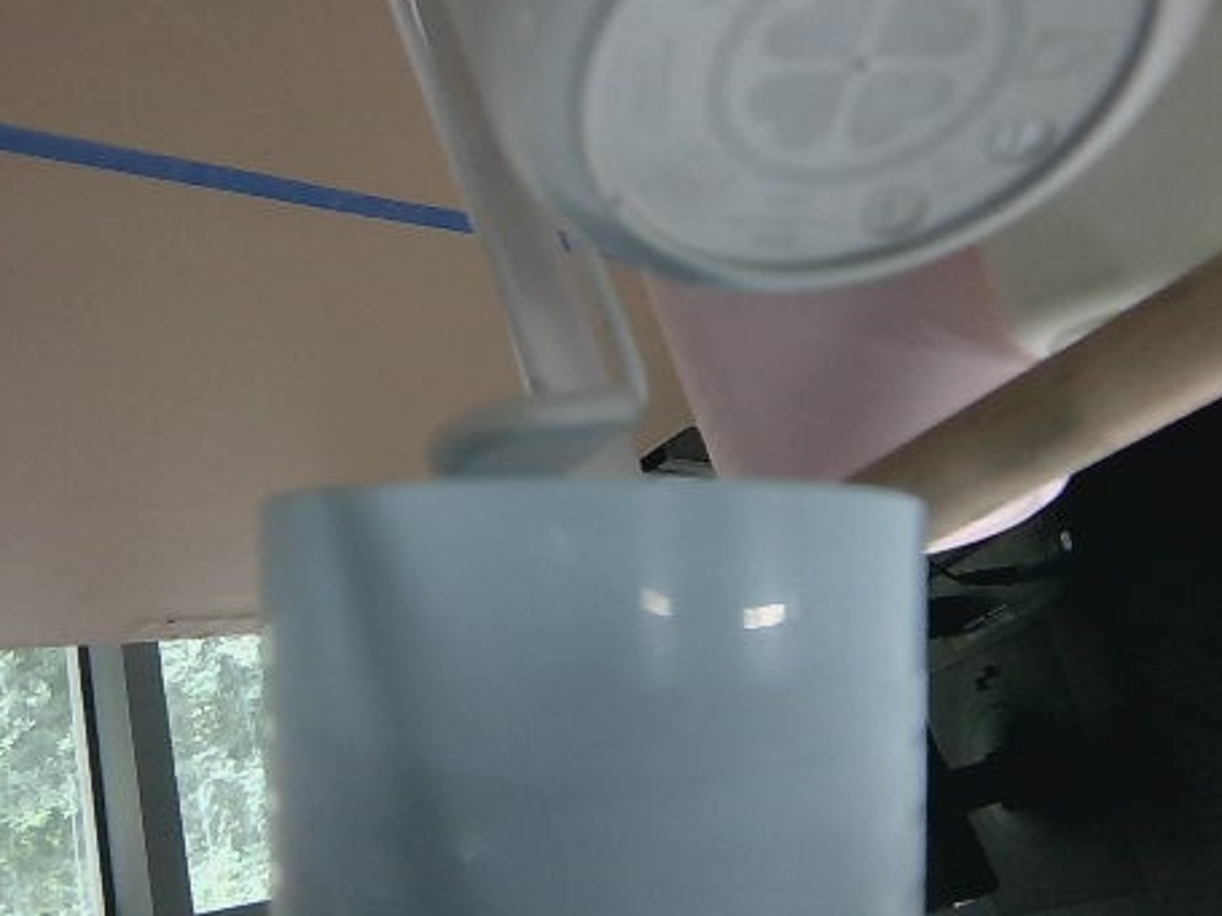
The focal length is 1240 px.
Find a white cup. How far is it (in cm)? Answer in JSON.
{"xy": [600, 726], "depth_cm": 9.6}
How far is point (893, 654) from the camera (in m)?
0.12
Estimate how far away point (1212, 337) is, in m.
0.13
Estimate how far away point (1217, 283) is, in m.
0.13
